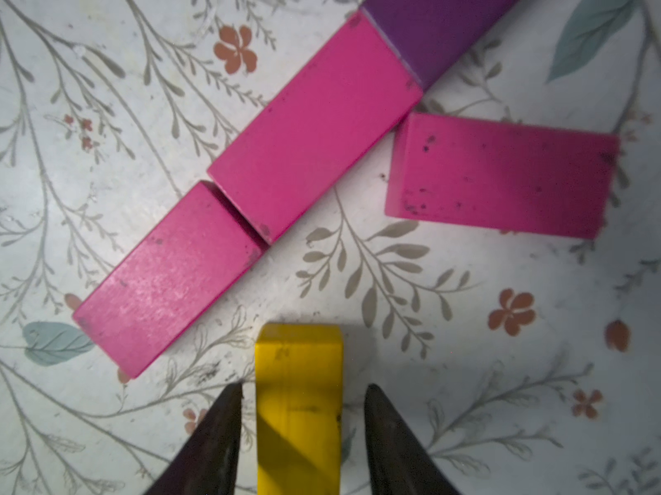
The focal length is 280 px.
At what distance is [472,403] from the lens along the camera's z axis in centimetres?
11.3

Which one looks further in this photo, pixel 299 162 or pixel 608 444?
pixel 608 444

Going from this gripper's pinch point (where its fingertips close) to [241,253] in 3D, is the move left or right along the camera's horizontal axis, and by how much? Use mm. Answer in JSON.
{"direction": "left", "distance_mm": 19}

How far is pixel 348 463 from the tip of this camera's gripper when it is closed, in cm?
3.9

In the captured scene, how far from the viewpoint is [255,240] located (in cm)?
8.5

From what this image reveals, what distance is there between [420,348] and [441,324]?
1.1 centimetres

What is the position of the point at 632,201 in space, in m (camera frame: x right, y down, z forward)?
(0.102, -0.015, 0.105)

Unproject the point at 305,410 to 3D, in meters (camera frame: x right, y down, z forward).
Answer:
(-0.008, 0.048, 0.088)

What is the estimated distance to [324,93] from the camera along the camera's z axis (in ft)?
0.258

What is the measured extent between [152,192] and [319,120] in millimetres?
63

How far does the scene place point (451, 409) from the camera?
4.43 inches

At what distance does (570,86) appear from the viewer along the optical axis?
0.098 metres

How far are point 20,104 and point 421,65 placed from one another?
13.2 cm

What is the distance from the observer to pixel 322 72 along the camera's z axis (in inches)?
3.07

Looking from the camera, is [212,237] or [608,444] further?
[608,444]

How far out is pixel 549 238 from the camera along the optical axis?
10.5 centimetres

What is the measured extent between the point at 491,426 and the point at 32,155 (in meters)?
0.193

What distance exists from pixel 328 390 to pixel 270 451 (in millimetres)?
27

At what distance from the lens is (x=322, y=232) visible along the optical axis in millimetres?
99

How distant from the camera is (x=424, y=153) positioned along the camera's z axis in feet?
0.274

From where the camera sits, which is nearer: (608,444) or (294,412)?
(294,412)

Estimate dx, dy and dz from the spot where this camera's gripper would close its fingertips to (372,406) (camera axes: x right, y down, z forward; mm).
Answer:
(21, -4, -8)

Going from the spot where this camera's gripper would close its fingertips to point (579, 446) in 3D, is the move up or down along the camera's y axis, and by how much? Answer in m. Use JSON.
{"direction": "down", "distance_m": 0.022}

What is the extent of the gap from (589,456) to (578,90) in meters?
0.127

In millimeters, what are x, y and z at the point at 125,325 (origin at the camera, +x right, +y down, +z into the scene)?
(-66, 24, 84)
